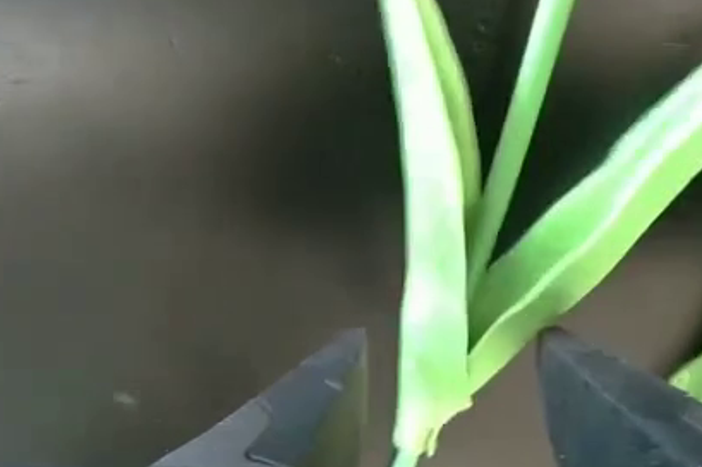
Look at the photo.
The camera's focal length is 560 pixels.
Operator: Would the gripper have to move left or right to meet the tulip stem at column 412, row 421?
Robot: left
